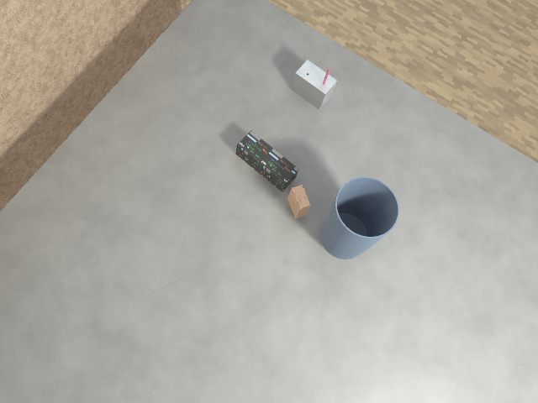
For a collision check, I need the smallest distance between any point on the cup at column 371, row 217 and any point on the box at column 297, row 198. 1.2 inches
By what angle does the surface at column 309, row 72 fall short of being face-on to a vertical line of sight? 0 degrees
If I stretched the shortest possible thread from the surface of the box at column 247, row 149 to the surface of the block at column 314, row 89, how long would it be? 5.4 inches
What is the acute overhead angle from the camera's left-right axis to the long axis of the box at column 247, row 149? 40 degrees
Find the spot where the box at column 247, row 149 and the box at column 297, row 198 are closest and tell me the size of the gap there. 0.6 inches
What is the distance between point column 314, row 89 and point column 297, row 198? 8.6 inches
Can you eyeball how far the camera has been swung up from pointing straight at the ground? 21 degrees
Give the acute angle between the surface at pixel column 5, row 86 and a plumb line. 0 degrees
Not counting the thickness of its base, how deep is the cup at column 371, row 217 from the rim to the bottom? 5.7 inches
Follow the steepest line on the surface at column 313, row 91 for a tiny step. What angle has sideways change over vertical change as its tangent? 1 degree
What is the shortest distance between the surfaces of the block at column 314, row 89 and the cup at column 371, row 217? 8.0 inches
